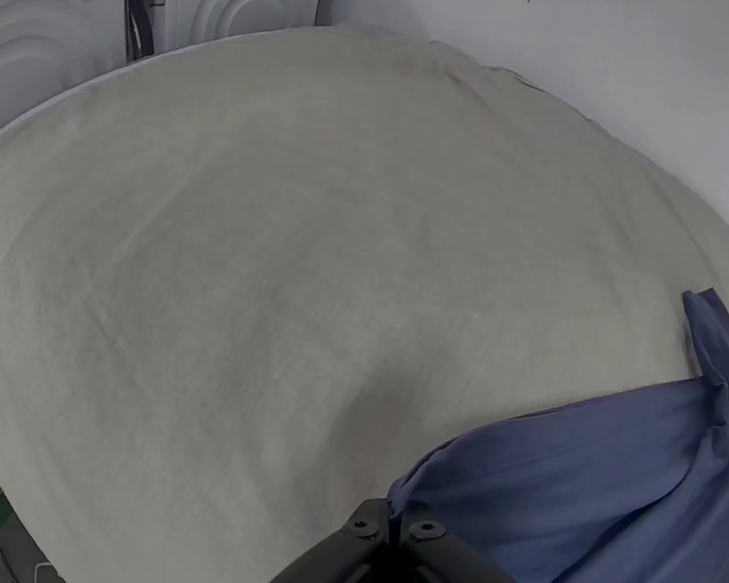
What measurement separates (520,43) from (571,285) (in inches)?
38.06

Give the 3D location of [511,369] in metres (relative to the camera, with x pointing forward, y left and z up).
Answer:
(0.203, -0.086, -0.045)

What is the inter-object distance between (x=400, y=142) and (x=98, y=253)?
29.3 centimetres

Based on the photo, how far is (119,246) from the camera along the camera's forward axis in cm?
22.1

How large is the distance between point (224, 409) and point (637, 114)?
45.19 inches

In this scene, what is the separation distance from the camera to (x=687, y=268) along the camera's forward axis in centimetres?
35.1

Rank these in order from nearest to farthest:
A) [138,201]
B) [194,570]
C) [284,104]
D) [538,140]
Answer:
[194,570], [138,201], [284,104], [538,140]

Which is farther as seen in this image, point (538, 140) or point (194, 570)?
point (538, 140)

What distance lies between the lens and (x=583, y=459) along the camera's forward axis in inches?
6.26

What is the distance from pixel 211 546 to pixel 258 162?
0.930 ft

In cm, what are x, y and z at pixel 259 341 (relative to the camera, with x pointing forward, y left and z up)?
(19.0, 5.6, -2.5)

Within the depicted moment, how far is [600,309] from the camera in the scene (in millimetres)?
252

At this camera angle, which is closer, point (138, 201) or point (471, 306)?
point (471, 306)

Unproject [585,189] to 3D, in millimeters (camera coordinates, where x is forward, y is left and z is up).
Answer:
(400, -271, 136)

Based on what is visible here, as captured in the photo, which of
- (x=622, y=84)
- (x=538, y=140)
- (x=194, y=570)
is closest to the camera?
(x=194, y=570)

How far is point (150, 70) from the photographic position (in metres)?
0.468

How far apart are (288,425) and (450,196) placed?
9.30 inches

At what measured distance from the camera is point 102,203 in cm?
24.9

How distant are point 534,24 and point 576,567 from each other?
1.180 metres

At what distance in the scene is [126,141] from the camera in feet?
1.029

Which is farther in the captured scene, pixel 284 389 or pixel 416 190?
pixel 416 190

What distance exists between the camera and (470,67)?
773mm

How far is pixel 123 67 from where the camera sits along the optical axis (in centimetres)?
48.8
